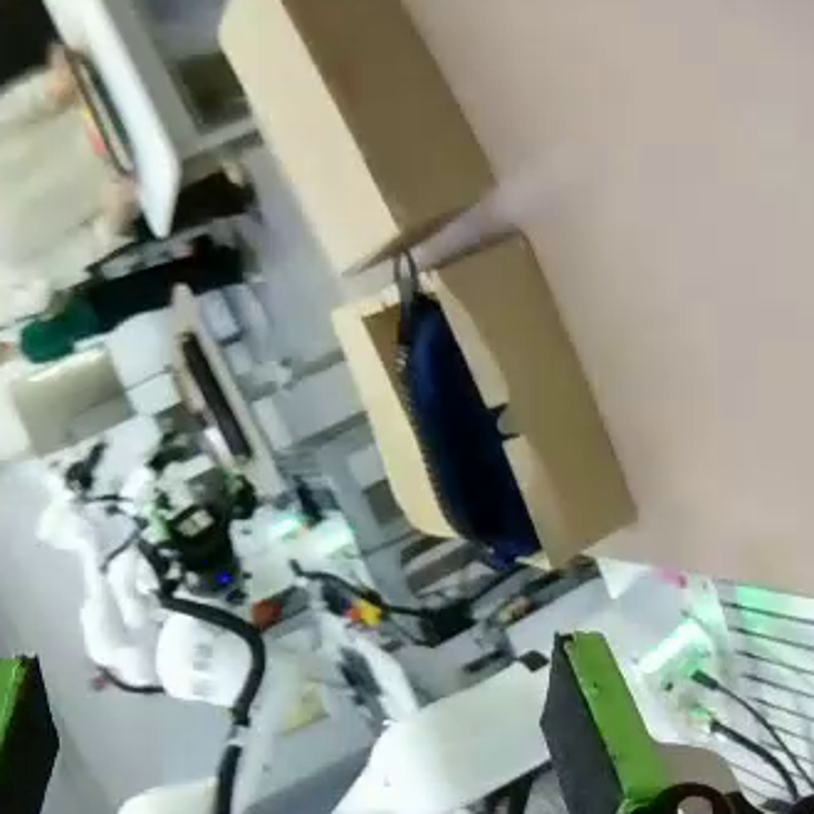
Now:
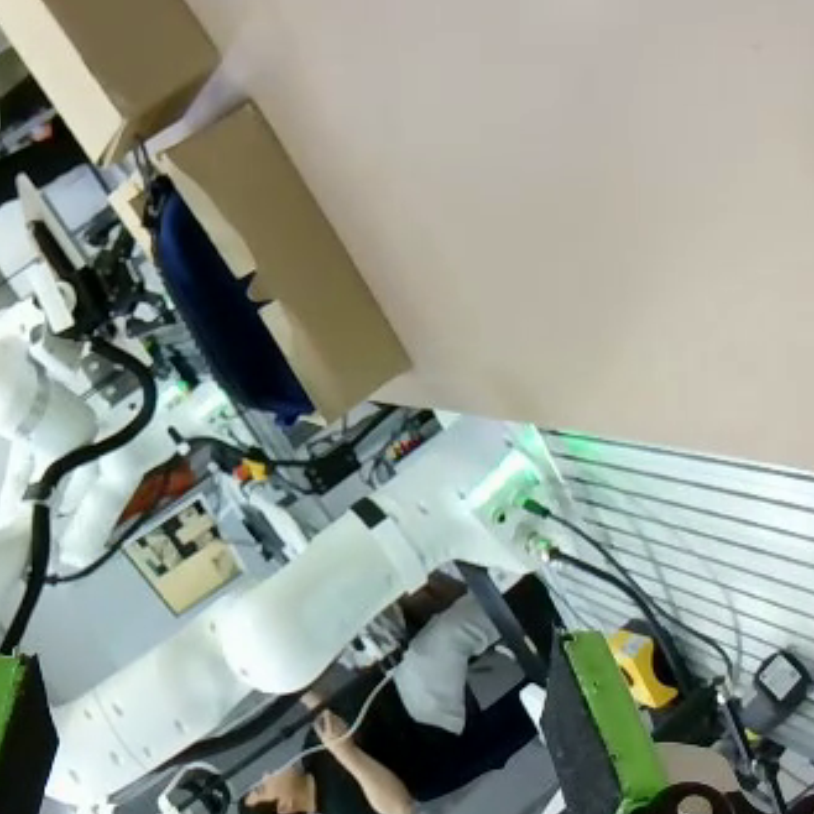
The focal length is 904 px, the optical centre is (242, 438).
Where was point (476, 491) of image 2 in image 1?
[648, 657]
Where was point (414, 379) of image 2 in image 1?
[636, 534]
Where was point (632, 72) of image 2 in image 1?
out of view
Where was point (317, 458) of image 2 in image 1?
[431, 610]
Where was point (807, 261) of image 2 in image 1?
out of view
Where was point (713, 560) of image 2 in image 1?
out of view
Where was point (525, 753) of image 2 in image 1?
out of view
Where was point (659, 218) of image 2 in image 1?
out of view
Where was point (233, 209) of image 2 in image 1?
[494, 337]
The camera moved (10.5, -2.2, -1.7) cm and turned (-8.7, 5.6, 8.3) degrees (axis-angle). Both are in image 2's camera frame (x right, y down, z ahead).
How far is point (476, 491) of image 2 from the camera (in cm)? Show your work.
Match in image 1: (648, 657)
Lens distortion: too large to triangulate
Depth ≈ 92.8 cm
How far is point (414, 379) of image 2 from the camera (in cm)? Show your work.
Match in image 1: (636, 534)
Lens distortion: too large to triangulate
Depth ≈ 71.7 cm
